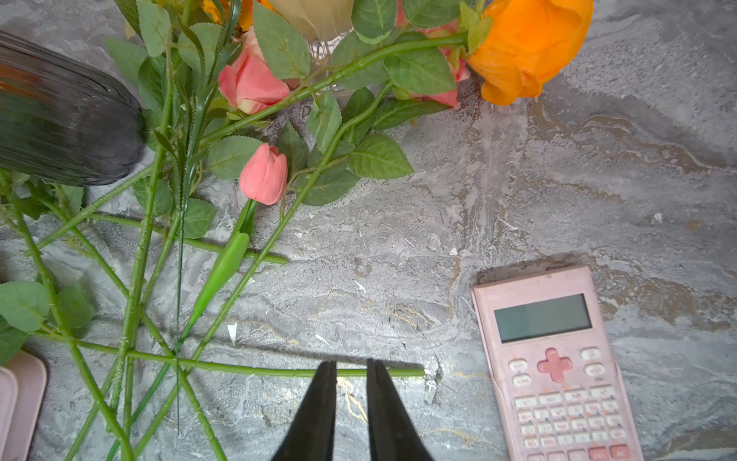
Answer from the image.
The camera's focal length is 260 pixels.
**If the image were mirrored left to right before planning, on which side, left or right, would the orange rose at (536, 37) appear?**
Left.

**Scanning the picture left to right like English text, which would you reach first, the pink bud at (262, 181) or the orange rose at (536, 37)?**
The pink bud.

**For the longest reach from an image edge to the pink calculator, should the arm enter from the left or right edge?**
Left.

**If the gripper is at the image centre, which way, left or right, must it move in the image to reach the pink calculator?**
Right.

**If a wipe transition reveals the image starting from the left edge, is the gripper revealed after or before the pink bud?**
After.

